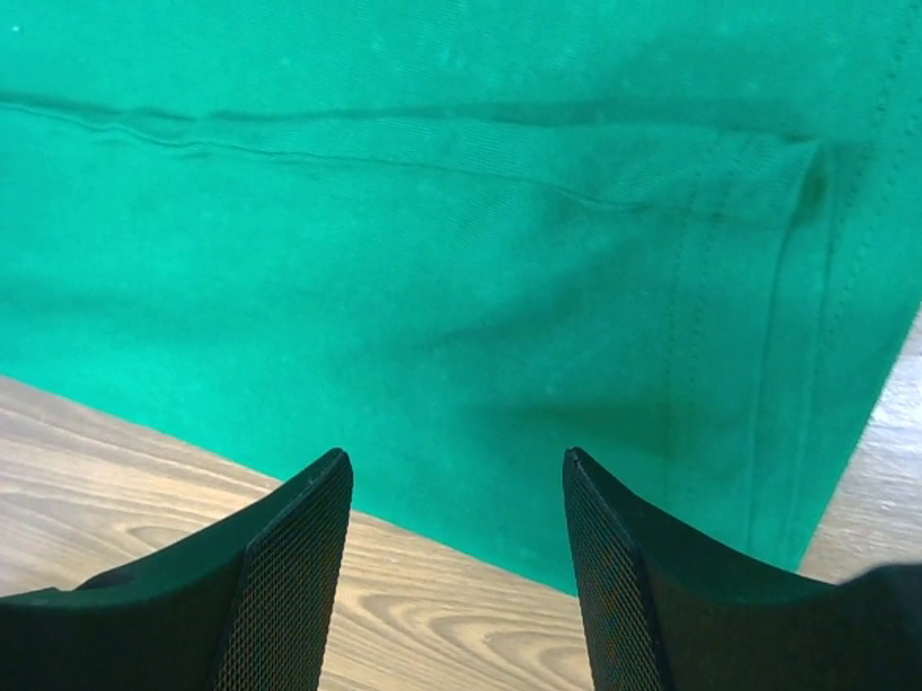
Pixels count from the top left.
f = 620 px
how far is the green fabric located at (454, 242) in front of gripper along the direction its pointing
Answer: Approximately 5 cm.
